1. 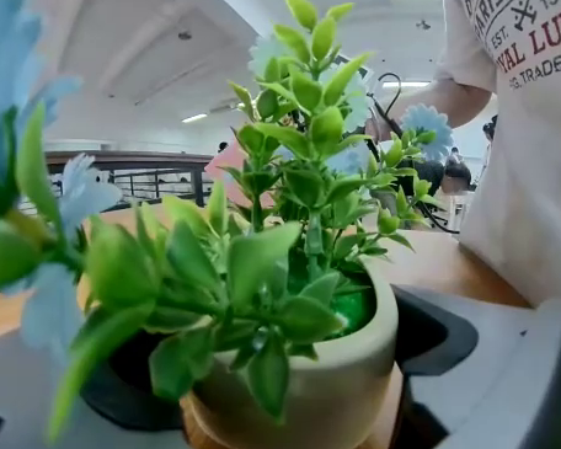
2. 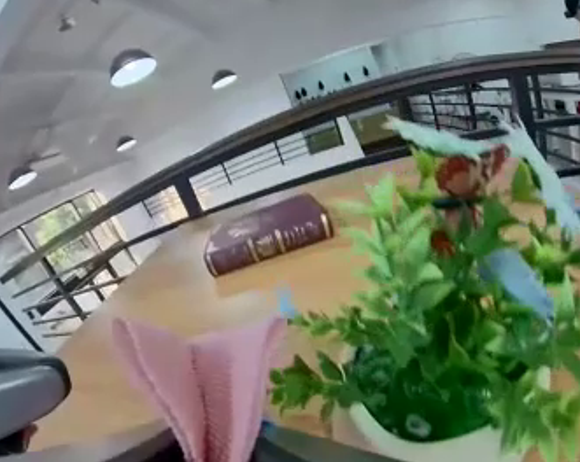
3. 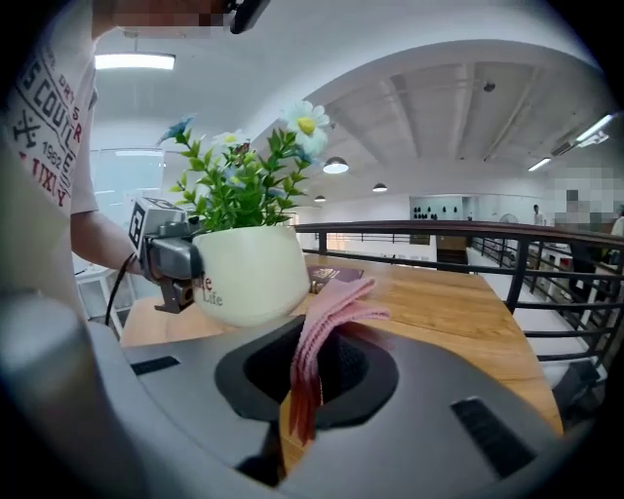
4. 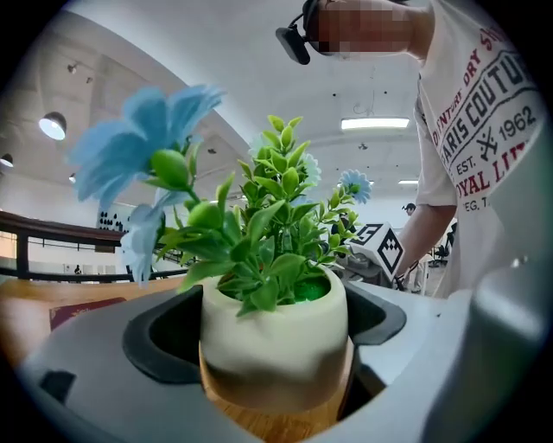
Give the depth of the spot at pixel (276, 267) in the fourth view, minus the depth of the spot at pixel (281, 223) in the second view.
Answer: -0.39 m
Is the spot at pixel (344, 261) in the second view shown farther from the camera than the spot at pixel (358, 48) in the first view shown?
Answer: no
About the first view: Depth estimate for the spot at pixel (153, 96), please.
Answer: around 3.64 m
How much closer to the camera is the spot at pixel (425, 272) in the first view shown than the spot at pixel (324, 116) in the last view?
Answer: 1.96 m
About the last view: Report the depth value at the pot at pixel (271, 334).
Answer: around 0.06 m
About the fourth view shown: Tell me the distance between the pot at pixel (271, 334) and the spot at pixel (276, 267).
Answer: around 0.04 m
